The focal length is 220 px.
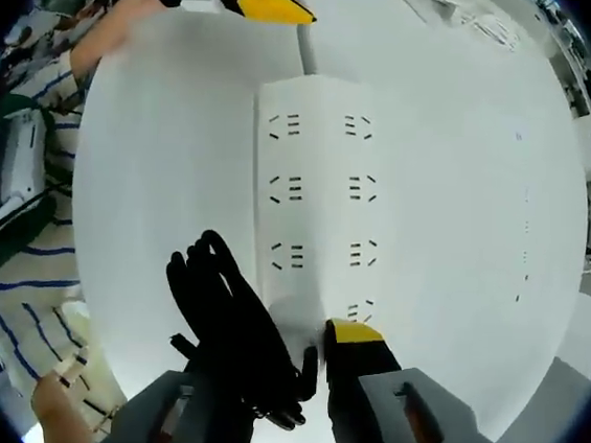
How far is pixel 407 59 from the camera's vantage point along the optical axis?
16.1 cm

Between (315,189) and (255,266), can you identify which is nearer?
(315,189)

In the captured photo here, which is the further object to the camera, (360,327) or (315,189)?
(315,189)

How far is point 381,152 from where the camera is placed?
170 millimetres

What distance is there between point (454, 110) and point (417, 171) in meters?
0.10

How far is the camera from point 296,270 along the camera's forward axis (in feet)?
0.48

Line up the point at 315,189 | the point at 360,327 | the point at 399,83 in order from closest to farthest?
the point at 360,327
the point at 315,189
the point at 399,83

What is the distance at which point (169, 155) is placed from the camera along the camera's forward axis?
0.17 metres

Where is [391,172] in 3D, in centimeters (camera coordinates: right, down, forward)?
(8.1, -4.1, 17.0)

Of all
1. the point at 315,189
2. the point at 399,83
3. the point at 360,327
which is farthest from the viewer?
the point at 399,83

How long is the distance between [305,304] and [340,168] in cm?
9.5

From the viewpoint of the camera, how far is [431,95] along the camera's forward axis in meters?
0.16

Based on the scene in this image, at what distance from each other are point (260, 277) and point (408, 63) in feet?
0.84

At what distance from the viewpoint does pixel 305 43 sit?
0.16m

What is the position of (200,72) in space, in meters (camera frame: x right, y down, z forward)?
(-0.092, -0.146, 0.164)

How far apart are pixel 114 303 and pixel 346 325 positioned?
253 millimetres

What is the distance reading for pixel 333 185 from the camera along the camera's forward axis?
141 millimetres

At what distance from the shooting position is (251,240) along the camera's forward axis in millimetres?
173

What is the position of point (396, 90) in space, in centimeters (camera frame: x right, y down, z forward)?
(9.5, -12.4, 16.4)

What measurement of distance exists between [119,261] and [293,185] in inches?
7.80

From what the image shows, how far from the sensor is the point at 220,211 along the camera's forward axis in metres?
0.17

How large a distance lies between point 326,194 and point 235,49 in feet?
0.57

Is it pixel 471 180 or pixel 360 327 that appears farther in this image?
pixel 471 180
